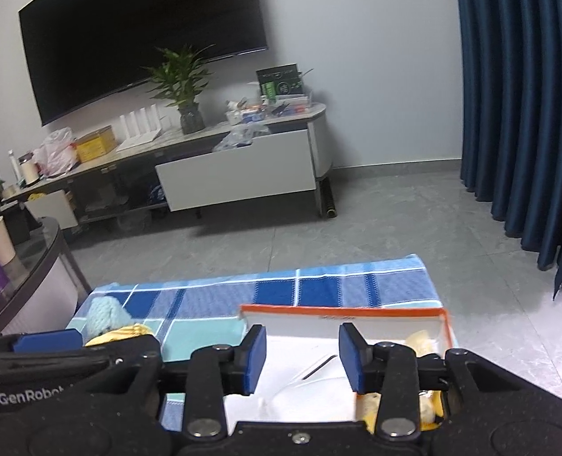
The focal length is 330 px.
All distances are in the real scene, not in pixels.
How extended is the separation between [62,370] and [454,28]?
1.78 meters

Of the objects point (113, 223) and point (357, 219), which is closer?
point (357, 219)

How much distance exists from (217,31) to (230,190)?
0.77 m

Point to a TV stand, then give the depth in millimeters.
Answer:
(192, 163), 1225 millimeters

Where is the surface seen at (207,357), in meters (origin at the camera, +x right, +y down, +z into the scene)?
(-0.021, 0.037, 0.088)

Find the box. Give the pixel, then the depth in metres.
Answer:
(343, 312), 0.345 metres

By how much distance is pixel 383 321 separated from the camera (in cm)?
33.3

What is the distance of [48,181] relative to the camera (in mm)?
1433

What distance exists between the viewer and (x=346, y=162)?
5.624 ft

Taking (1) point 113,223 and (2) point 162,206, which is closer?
(2) point 162,206

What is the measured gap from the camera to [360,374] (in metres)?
0.09

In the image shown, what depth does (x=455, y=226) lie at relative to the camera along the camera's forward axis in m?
1.21

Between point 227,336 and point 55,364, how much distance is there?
1.049ft

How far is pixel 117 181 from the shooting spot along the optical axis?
150.8 centimetres

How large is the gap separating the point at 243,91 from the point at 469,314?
134.6 centimetres

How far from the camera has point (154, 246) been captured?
4.970 ft

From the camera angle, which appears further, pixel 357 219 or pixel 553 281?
pixel 357 219

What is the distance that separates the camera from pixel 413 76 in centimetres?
140.9

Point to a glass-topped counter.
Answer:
(18, 260)

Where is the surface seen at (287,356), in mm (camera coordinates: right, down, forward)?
(6, 145, 356)
